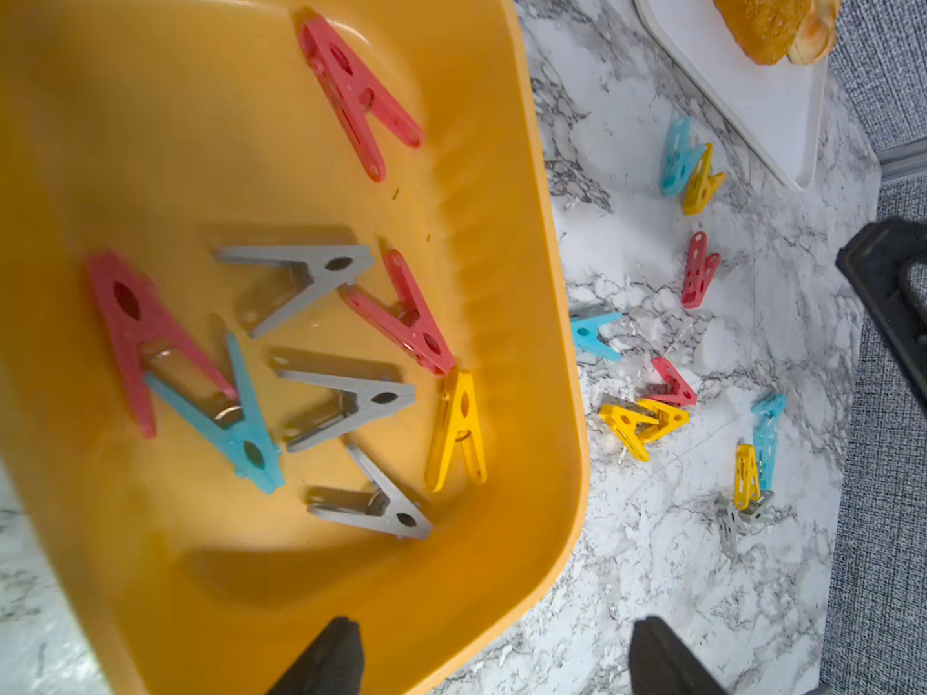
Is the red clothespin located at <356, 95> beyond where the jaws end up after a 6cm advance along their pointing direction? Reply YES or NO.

YES

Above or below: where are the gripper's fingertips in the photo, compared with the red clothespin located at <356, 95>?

below

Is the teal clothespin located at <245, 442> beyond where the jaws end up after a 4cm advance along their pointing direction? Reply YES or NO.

YES

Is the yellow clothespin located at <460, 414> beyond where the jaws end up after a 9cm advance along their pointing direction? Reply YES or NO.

YES

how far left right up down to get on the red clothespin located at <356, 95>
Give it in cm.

left 5.1cm / up 10.9cm

